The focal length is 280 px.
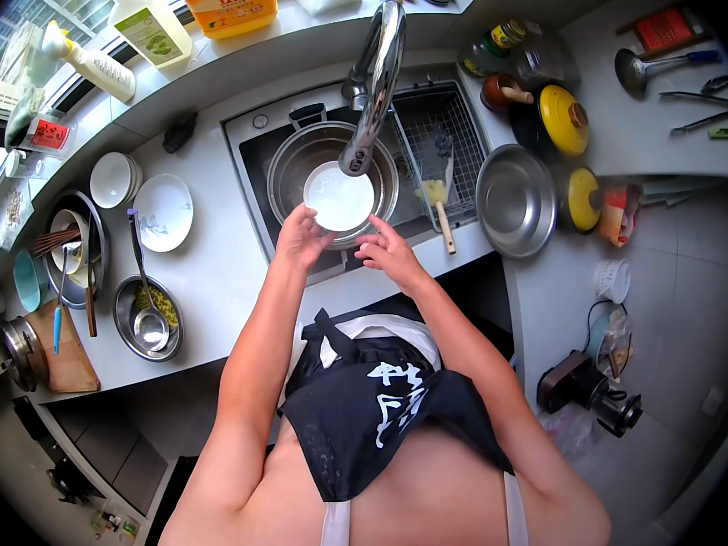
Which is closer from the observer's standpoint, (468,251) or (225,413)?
(225,413)

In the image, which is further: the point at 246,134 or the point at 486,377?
the point at 246,134

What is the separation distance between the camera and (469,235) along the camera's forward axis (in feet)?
2.226

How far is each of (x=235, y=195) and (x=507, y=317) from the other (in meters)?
0.929

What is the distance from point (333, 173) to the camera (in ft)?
1.627

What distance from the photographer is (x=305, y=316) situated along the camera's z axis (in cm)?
58.1

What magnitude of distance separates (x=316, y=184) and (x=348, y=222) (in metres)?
0.093

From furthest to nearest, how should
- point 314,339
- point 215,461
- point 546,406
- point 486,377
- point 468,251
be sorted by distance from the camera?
point 546,406
point 468,251
point 314,339
point 486,377
point 215,461

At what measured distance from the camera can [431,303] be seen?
431 mm

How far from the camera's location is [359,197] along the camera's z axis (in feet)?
1.649

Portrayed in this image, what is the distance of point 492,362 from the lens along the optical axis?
366 mm

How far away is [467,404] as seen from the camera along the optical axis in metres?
0.283

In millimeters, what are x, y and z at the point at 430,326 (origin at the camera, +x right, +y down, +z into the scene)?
(108, 87, 440)

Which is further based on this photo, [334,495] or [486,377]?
[486,377]

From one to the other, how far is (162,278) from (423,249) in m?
0.664

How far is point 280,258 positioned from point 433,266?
40.1cm

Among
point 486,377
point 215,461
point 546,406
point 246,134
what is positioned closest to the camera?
point 215,461

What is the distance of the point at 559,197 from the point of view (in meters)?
0.628

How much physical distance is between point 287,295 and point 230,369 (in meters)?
0.146

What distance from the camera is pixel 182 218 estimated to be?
0.528 metres

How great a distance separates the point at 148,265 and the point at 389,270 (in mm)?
580

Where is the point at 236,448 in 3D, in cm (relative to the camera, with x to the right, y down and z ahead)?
(-12.8, 18.2, 22.4)

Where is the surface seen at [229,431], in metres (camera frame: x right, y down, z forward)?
(-0.146, 0.177, 0.247)
